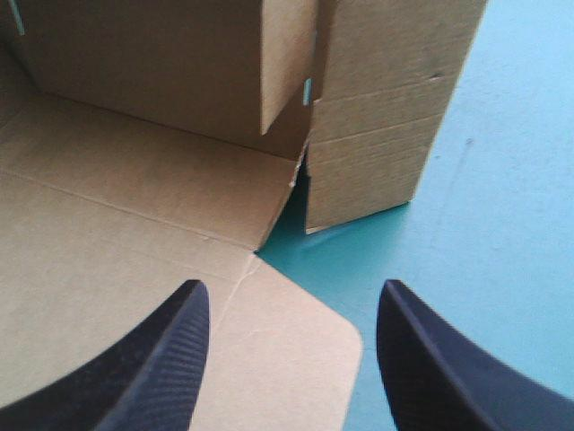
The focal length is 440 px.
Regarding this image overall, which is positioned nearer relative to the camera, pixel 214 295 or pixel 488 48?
pixel 214 295

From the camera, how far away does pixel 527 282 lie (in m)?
0.333

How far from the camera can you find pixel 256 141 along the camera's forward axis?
15.43 inches

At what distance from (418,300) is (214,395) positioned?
220mm

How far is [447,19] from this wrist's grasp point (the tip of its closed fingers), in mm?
187

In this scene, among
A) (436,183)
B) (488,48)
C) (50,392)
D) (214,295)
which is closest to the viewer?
(50,392)

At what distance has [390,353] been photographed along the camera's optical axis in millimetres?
108

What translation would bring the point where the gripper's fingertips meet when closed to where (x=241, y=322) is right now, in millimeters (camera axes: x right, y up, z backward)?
(-33, -57, -188)

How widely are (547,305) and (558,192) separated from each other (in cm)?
10.9

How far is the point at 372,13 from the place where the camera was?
21.8 centimetres

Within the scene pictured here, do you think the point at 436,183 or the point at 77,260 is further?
the point at 436,183

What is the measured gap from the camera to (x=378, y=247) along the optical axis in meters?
0.347

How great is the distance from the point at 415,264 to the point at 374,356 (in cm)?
7.8

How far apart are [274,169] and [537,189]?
226 millimetres

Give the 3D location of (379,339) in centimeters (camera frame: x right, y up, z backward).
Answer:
(2.5, -3.8, -11.7)

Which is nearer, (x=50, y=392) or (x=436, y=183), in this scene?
(x=50, y=392)

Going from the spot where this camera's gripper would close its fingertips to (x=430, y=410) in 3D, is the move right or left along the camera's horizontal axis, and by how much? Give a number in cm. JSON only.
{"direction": "right", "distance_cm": 2.5}

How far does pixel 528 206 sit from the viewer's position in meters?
0.373

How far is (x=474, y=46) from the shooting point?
496 millimetres

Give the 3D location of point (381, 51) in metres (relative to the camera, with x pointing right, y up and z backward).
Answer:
(0.051, 0.076, -0.237)

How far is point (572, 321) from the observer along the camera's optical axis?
0.317 metres

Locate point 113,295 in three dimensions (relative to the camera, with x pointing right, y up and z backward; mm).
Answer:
(-124, -73, -321)

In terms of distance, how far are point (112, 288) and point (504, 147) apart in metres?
0.354

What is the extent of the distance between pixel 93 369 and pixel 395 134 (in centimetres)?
25.1

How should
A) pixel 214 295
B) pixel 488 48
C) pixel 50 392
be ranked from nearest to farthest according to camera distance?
pixel 50 392, pixel 214 295, pixel 488 48

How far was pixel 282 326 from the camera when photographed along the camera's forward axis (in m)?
0.309

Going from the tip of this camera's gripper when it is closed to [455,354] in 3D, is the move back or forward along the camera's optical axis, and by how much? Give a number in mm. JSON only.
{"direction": "back", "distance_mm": 40}
